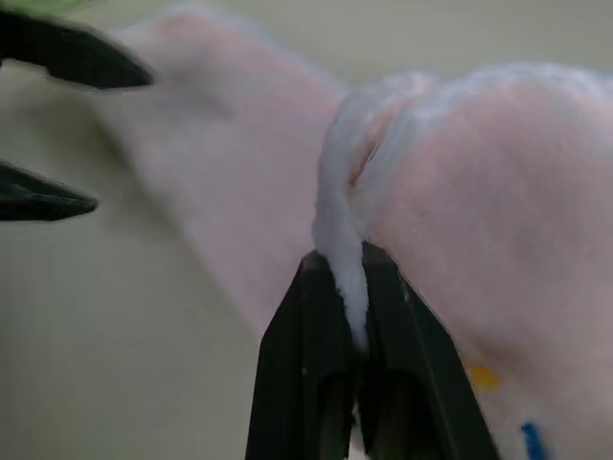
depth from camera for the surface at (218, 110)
Around 22.6 cm

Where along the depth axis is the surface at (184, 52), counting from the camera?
Around 25.5 cm

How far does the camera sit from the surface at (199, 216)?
Around 18.6 cm

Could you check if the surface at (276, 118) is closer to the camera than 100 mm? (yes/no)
No

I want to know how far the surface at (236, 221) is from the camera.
Around 17.6 cm

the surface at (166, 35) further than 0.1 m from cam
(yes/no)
Yes

